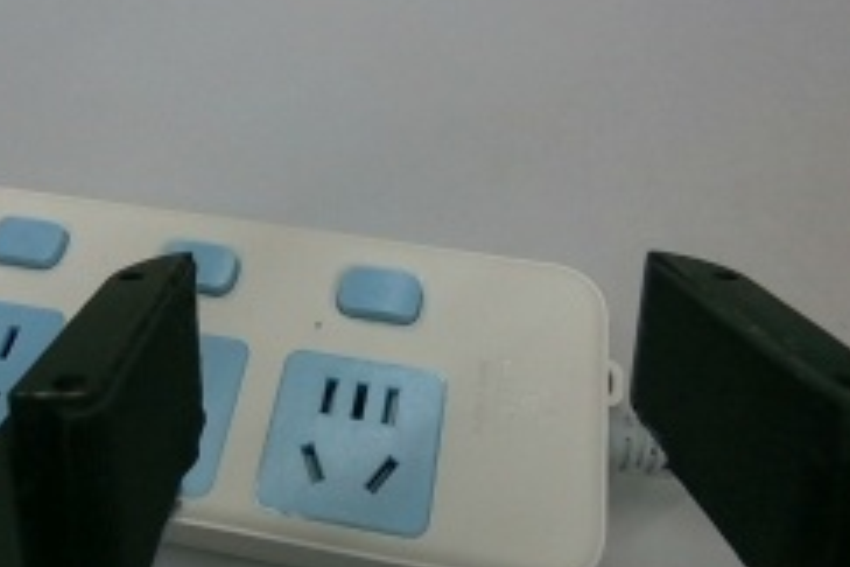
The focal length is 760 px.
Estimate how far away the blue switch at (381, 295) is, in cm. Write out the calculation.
Actual size ≈ 1.8 cm
Edges: (337, 295), (421, 295)
Apparent size = 421 - 337 = 84 px
Depth = focal length · actual size / apparent size = 760 · 1.8 / 84 = 16.3 cm
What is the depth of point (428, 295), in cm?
17.0
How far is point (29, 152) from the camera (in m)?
0.232
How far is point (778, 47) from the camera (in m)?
0.250
